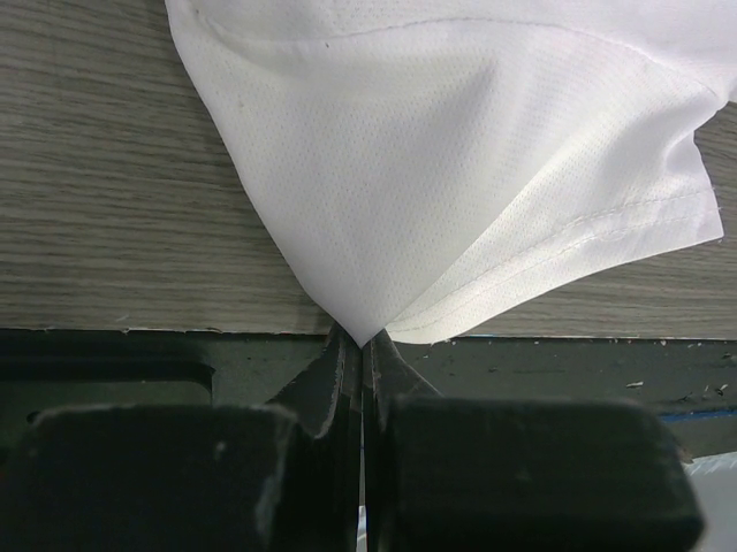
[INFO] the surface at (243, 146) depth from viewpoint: 0.119 meters
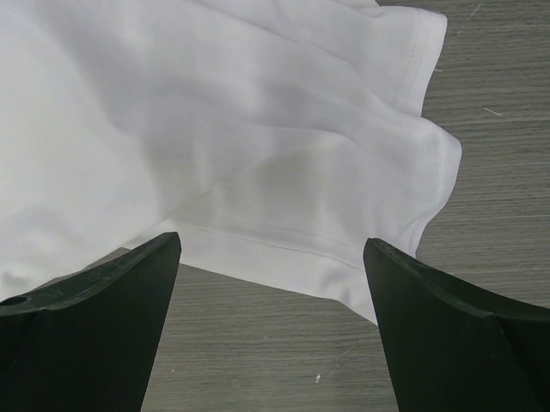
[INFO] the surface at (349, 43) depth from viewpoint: 0.201 meters
